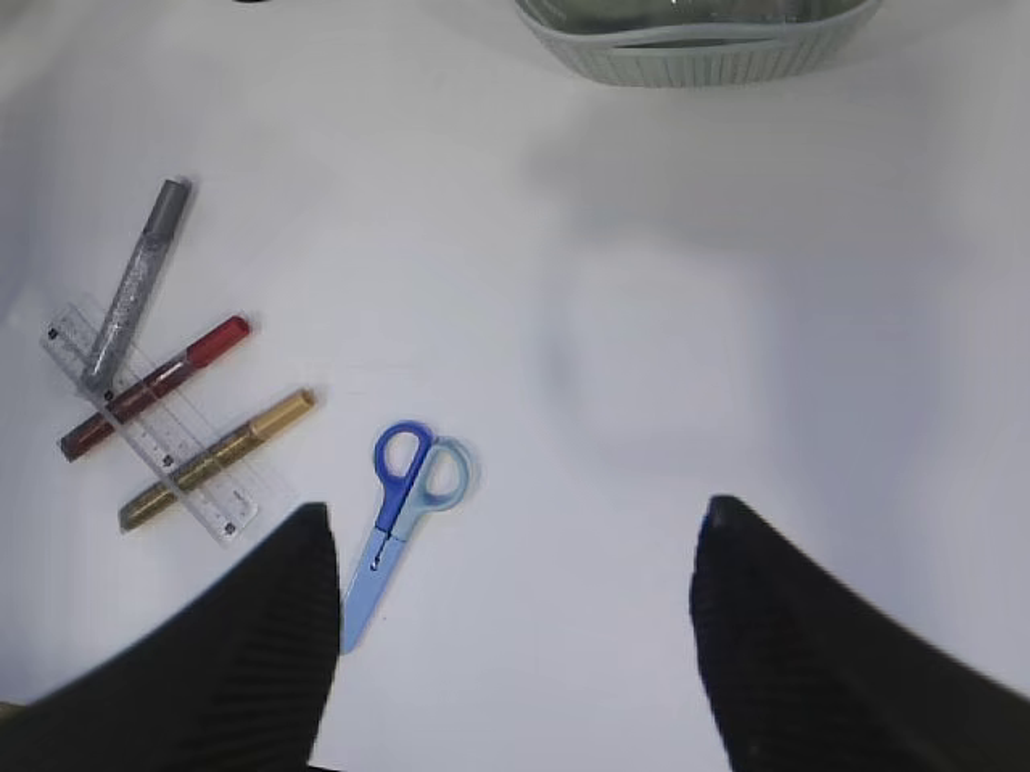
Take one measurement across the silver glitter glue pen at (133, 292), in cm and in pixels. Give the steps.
Actual size ≈ 12.8 cm
Opposite edges: (91, 391), (183, 178)
Size in the image = √((183 - 91)² + (391 - 178)²) = 232 px
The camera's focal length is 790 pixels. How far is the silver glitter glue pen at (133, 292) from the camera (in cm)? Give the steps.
Depth = focal length × actual size / size in the image = 790 × 12.8 / 232 = 43.6 cm
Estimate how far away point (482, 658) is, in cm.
39.4
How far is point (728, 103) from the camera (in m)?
0.372
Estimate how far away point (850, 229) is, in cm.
35.8
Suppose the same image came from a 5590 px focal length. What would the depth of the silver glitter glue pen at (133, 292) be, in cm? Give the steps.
Depth = focal length × actual size / size in the image = 5590 × 12.8 / 232 = 308.4 cm
